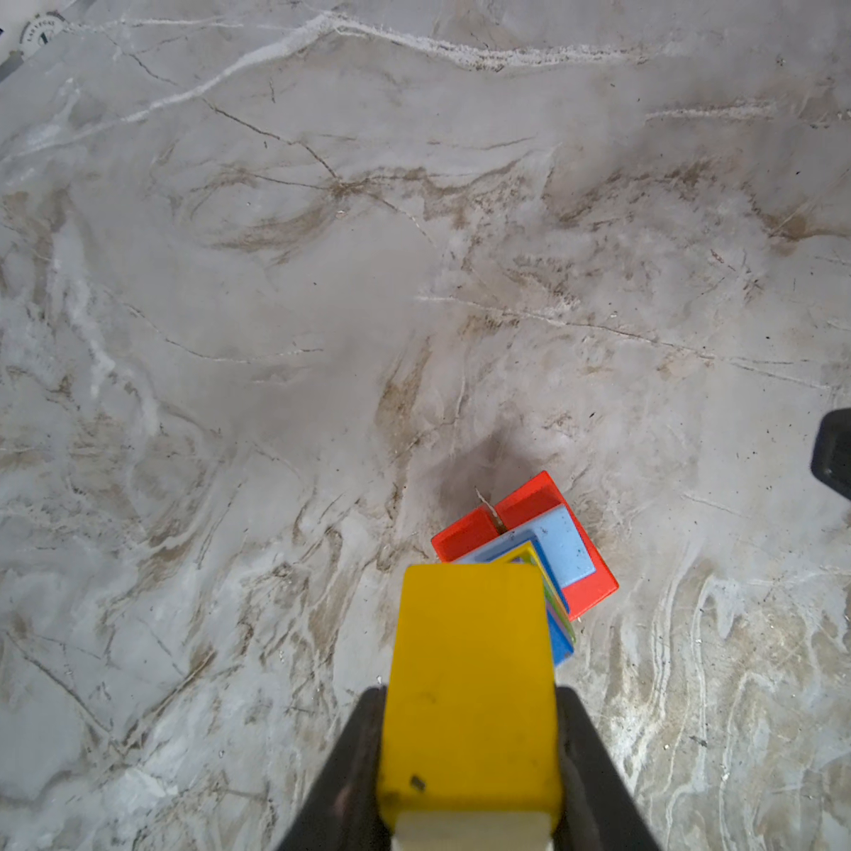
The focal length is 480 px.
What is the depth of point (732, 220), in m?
0.26
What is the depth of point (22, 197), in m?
0.31
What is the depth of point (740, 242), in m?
0.26
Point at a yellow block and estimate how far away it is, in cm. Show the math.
Location: (472, 734)
Edge pixels: (387, 697), (555, 696)
Size in pixels = √((555 − 387)² + (697 − 696)²) = 168 px
Real size ≈ 2.9 cm
Distance = focal length × real size / size in pixels = 480 × 2.9 / 168 = 8.3 cm
